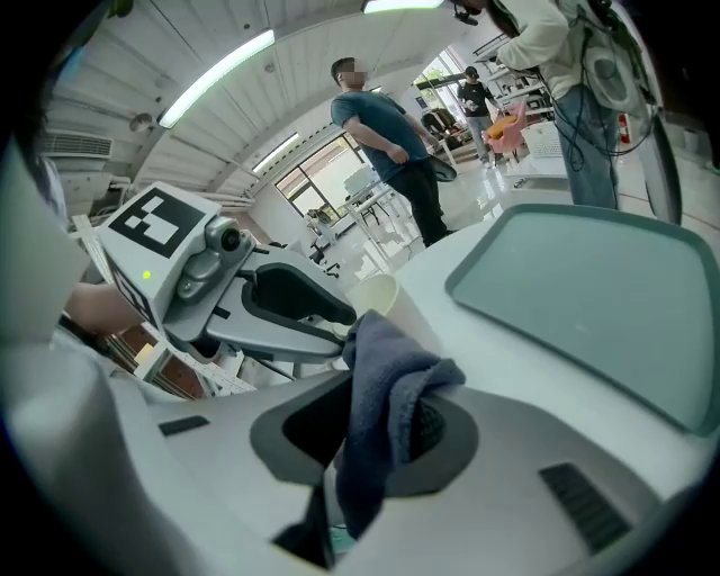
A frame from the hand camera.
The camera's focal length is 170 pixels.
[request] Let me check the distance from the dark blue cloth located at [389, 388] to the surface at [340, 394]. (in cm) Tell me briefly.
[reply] About 3 cm apart.
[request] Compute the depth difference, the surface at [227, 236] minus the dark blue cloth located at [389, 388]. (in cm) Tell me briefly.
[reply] About 3 cm.
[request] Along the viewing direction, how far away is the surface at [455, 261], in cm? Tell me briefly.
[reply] I'd say 27 cm.
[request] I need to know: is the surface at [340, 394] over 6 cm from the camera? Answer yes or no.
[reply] Yes.
